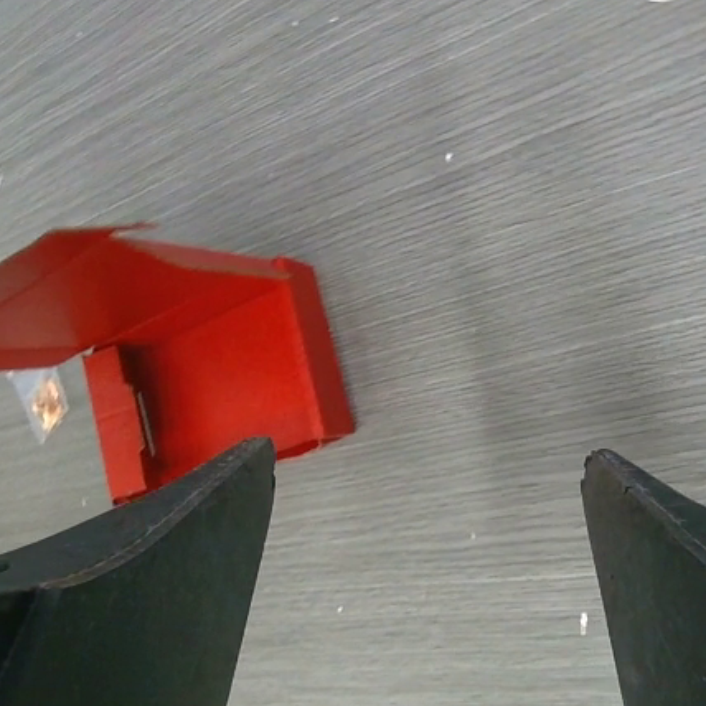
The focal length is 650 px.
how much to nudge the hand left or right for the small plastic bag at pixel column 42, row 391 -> Around 23.2 cm to the left.
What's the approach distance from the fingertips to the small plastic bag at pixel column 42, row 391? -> I'd say 15.6 cm.
